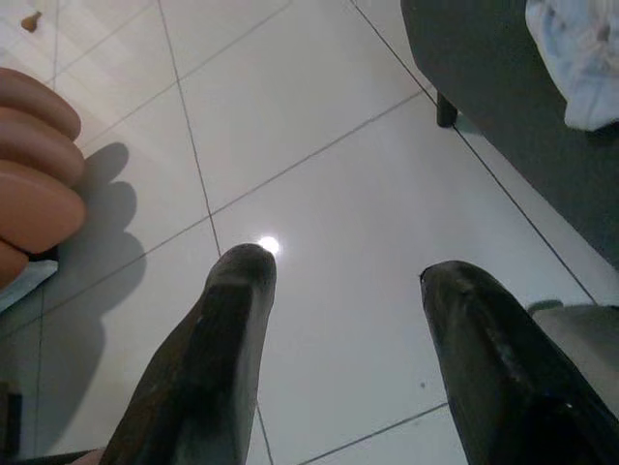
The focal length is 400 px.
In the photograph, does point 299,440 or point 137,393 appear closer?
point 137,393

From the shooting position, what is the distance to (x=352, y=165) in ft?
2.81

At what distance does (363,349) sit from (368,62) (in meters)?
0.67

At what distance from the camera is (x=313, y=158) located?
904mm

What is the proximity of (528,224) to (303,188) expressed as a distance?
449 millimetres

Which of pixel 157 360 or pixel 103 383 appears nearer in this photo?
pixel 157 360

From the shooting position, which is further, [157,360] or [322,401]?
[322,401]

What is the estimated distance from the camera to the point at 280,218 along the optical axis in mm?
875

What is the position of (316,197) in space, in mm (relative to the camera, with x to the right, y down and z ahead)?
(14, -74, 860)

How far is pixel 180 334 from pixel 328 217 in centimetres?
76.5

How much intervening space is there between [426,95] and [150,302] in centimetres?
77.4

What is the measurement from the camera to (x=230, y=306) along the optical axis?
0.230ft

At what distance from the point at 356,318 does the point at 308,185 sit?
318 millimetres

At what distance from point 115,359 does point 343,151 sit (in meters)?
0.69

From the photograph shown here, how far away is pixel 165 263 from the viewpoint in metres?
0.95

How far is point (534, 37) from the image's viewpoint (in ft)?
1.18

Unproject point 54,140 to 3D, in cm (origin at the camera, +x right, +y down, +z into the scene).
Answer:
(-66.0, -23.3, 102.4)

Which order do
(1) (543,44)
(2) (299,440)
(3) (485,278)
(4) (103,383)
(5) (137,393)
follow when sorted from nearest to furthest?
(5) (137,393) → (3) (485,278) → (1) (543,44) → (2) (299,440) → (4) (103,383)

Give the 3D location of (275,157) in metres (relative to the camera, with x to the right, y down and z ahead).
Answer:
(-0.084, -0.178, 0.957)

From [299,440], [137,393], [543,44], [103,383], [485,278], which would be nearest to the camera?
[137,393]

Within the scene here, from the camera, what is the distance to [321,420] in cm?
66.6

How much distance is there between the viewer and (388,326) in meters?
0.68

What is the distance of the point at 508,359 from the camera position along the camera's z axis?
0.06 meters
